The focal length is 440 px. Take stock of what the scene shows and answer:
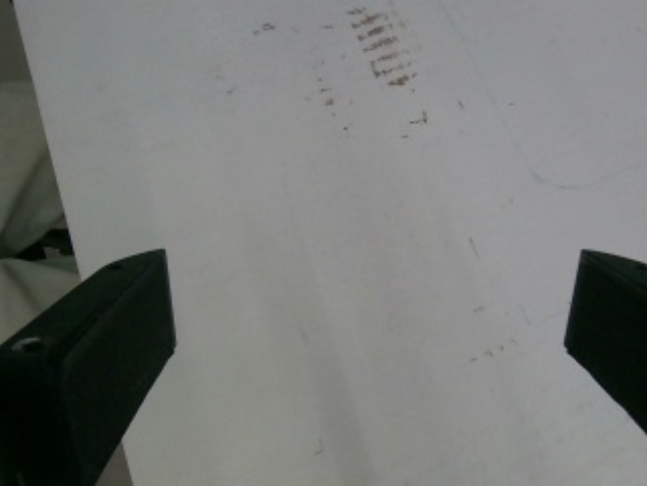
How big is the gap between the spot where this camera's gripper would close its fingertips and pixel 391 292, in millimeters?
170

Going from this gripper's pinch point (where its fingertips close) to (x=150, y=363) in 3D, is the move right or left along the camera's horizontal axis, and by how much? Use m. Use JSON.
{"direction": "left", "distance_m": 0.044}

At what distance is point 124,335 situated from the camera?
0.075 metres

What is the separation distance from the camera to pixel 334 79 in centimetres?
31.3

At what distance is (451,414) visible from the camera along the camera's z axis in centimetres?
26.1

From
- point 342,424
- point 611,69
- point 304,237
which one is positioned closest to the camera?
point 342,424

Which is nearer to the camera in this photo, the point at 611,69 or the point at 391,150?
the point at 391,150

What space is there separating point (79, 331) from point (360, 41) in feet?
1.018

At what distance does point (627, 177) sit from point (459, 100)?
134 mm

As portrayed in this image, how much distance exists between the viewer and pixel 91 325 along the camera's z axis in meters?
0.068

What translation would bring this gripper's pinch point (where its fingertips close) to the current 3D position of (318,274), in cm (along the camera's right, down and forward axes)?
(-1.3, 1.3, 16.4)

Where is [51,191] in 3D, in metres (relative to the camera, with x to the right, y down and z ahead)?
(-0.268, -0.051, 0.434)

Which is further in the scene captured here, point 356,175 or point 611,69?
point 611,69

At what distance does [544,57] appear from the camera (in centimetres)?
33.6

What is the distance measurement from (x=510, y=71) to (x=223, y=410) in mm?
310

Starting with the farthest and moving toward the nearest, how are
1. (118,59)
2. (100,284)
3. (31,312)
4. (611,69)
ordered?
(31,312)
(611,69)
(118,59)
(100,284)

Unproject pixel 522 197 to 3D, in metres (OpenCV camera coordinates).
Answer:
(0.139, -0.032, 0.303)

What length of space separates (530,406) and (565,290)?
7.9 cm

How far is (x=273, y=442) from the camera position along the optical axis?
24.8 centimetres

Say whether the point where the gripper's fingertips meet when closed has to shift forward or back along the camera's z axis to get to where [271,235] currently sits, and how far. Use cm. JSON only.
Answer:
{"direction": "forward", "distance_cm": 16.7}

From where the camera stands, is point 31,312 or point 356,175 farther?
point 31,312

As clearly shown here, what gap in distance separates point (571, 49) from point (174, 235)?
1.080 feet

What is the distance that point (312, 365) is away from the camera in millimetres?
261

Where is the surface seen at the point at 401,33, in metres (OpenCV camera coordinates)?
(0.059, -0.157, 0.328)

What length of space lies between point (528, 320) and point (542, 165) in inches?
4.45

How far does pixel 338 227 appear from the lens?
0.935 feet

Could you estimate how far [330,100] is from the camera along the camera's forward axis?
308 mm
